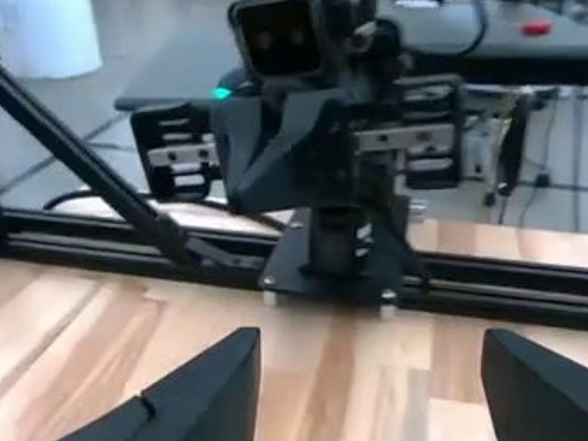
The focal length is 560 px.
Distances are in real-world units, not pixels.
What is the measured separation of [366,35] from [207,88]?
0.641 m

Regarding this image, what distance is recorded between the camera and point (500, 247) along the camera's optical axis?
1.951ft

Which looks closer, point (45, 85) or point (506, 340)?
point (506, 340)

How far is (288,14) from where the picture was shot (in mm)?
295

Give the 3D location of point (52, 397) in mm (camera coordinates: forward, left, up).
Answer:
(421, 182, -133)

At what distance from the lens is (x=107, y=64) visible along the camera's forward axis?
5213 millimetres

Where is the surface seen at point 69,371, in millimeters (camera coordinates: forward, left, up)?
(446, 178, -120)

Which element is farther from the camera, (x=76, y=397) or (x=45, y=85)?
(x=45, y=85)

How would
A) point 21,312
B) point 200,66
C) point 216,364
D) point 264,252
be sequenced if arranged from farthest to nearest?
1. point 200,66
2. point 264,252
3. point 21,312
4. point 216,364

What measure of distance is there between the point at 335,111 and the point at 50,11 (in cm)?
469.8

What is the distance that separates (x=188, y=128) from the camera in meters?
0.328

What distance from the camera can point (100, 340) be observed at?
1.576 feet

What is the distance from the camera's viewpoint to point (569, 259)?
0.573 meters

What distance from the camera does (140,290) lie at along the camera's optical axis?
54.6cm

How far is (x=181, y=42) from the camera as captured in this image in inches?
51.82

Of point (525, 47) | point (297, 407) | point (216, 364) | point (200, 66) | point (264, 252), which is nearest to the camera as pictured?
point (216, 364)

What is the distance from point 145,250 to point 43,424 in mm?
220

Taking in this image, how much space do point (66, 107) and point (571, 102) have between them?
3.837m

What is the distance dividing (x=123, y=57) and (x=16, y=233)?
5.040 meters

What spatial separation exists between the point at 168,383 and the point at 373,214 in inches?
16.66

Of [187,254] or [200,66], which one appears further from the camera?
[200,66]

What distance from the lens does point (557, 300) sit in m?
0.494

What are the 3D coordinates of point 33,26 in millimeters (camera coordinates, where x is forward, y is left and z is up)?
(4356, 1938, 1442)
